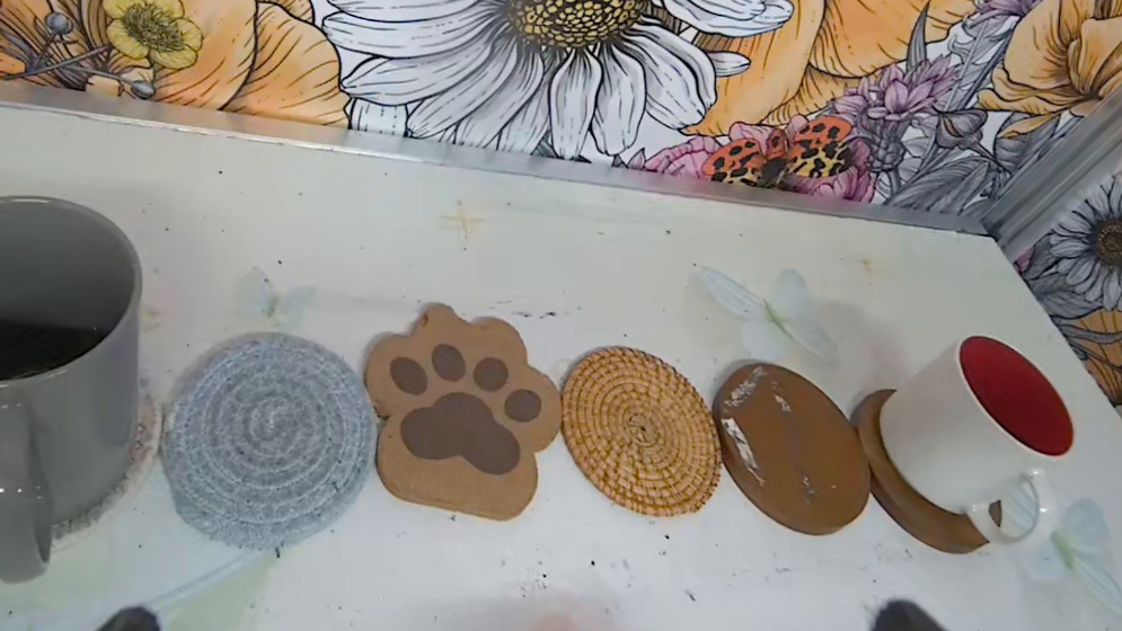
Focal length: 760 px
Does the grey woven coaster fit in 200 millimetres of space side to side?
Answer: Yes
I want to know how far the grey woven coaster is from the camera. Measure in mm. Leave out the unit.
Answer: 388
